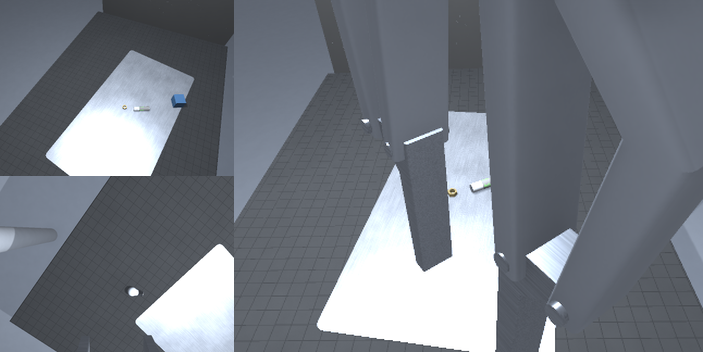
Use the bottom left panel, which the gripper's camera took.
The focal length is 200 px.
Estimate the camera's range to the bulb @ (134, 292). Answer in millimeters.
439 millimeters
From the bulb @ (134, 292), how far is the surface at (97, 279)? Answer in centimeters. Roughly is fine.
9 centimeters
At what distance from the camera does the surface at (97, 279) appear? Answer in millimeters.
448 millimeters
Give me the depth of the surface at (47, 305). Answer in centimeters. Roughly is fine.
45 centimeters
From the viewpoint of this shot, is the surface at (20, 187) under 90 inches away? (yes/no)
Yes
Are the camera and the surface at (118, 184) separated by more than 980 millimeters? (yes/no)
No
